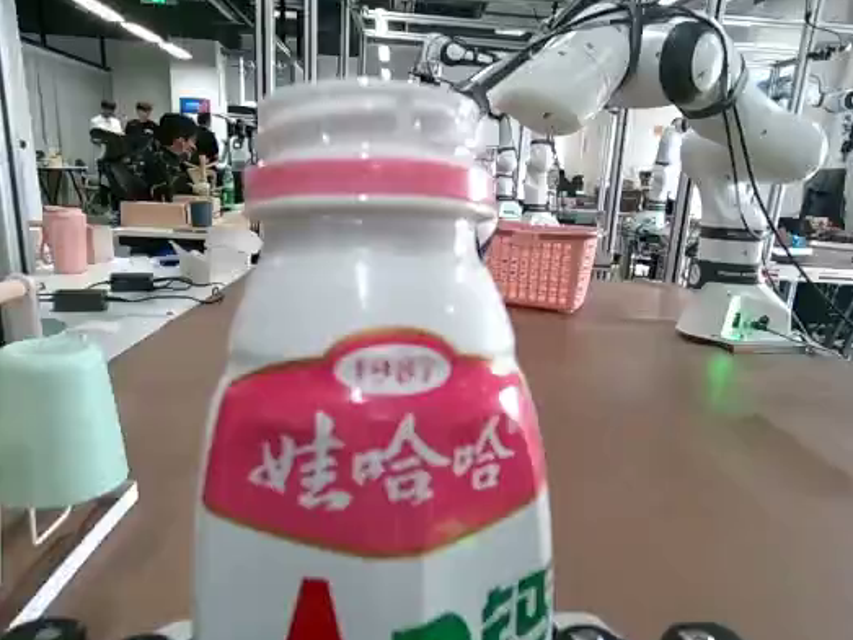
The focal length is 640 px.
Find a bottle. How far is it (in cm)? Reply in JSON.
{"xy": [374, 457], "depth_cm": 8.1}
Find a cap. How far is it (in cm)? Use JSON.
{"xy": [367, 118], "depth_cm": 8.8}
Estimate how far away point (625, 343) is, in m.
1.111
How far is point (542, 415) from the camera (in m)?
0.754
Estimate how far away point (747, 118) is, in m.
0.980
